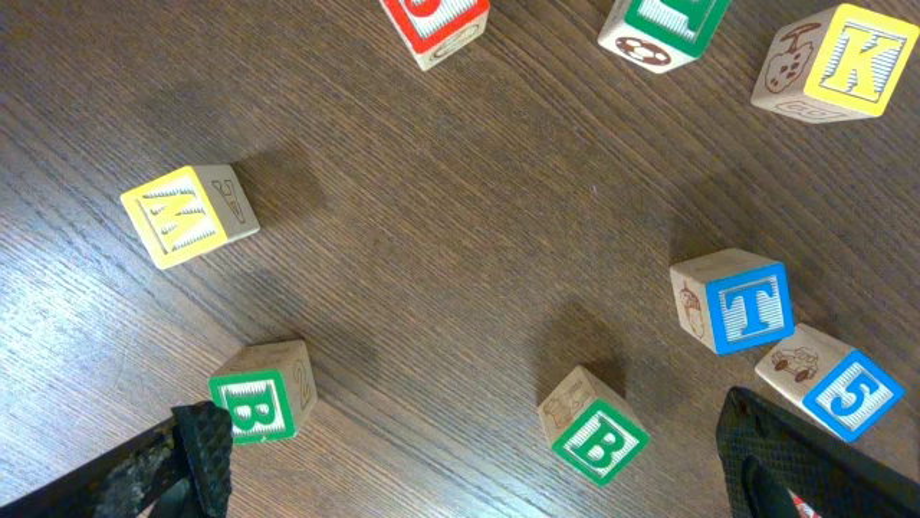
Vertical offset of the cube at (190, 210) w.r.t. gripper axis, end-effector frame. -> up: 1.4 centimeters
how far r the fingers from the red-printed block at (439, 23) -> about 12.7 centimeters
How far off are the gripper fingertips from the green-faced block at (598, 438)? -> about 11.3 centimeters
Would moving the gripper 20 centimeters in its pointing direction leave it still before the cube at (190, 210)? -> no
Does the end effector need a leftward or rightward shift to align with the cube at (190, 210)? -> left
